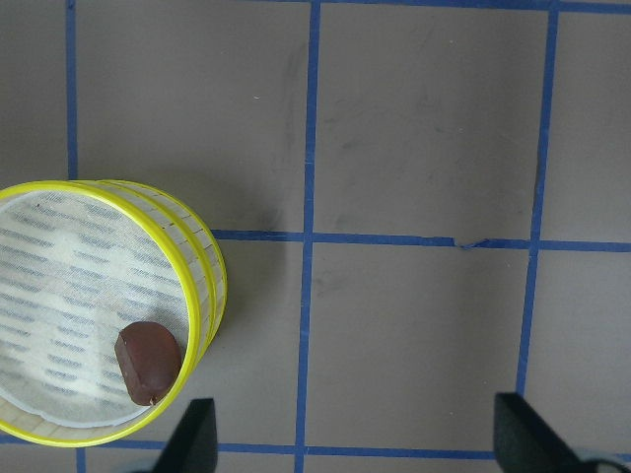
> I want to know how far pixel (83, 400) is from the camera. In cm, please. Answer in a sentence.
Seen from the camera, pixel (83, 400) lies at a depth of 41.2 cm.
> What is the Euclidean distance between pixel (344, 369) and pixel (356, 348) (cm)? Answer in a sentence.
Between pixel (344, 369) and pixel (356, 348), the distance is 2.7 cm.
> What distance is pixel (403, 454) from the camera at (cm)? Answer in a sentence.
The scene depth at pixel (403, 454) is 51.3 cm.
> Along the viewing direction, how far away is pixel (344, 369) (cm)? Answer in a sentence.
Measured from the camera, pixel (344, 369) is 50.1 cm away.
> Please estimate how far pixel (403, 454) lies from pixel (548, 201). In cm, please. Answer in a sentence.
A string stretched from pixel (403, 454) to pixel (548, 201) would measure 31.8 cm.
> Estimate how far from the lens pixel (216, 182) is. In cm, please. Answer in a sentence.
In camera coordinates, pixel (216, 182) has a depth of 47.6 cm.
